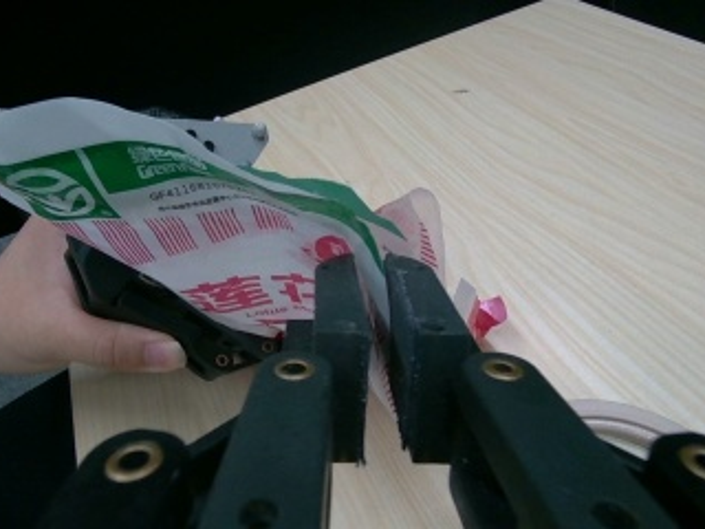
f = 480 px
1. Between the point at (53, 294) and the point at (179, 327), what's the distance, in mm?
About 55 millimeters, straight-line.
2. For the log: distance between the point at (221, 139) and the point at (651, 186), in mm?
My estimate is 305 millimeters.
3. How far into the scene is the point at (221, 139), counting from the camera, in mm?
It's about 170 millimeters away.
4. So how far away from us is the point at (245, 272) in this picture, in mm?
It's 131 millimeters away.
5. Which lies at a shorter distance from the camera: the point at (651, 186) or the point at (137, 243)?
Pretty sure it's the point at (137, 243).
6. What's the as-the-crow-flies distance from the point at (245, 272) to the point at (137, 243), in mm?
It's about 32 millimeters.
